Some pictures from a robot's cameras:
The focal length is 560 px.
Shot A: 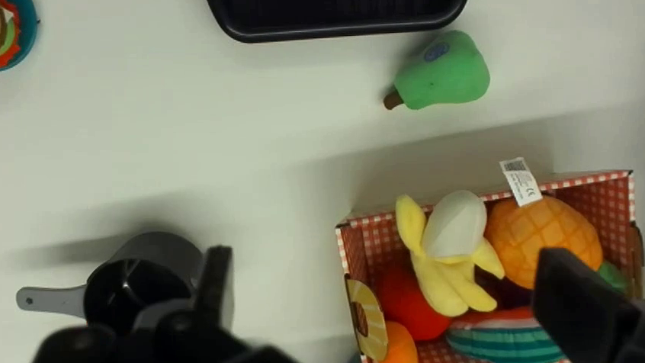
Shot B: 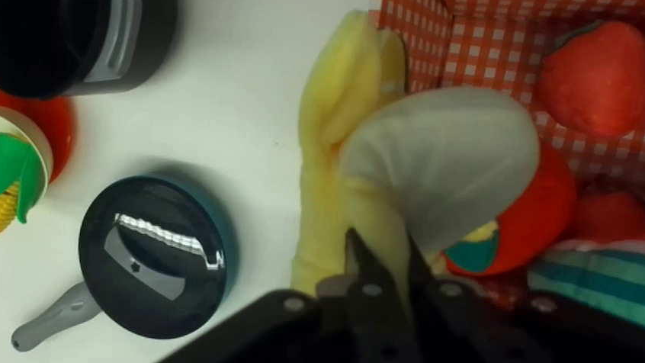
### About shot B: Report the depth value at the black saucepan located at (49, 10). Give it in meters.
0.371 m

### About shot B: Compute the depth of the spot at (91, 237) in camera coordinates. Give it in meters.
0.376 m

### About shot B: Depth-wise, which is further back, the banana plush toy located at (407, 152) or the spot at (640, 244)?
the spot at (640, 244)

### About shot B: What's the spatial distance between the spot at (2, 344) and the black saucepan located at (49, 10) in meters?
0.284 m

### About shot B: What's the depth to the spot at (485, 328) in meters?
0.109 m

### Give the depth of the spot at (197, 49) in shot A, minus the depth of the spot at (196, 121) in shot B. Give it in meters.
0.169 m

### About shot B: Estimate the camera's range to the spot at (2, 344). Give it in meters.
0.455 m

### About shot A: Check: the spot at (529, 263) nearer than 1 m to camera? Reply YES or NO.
YES

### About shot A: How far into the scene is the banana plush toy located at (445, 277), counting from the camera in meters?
0.492 m

